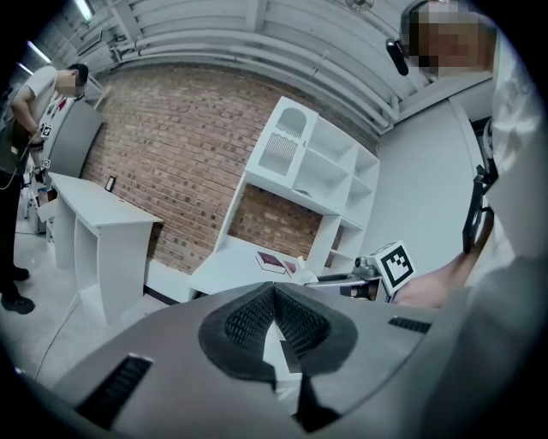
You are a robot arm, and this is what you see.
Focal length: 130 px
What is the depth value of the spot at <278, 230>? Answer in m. Maybe 1.086 metres.
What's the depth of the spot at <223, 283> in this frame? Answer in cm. The depth is 44.3 centimetres.
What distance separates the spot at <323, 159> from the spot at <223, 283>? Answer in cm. My estimate is 95.2 centimetres.
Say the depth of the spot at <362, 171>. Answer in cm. I'd say 110.0 centimetres.
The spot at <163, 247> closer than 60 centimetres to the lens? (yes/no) No
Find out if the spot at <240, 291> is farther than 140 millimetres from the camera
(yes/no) No
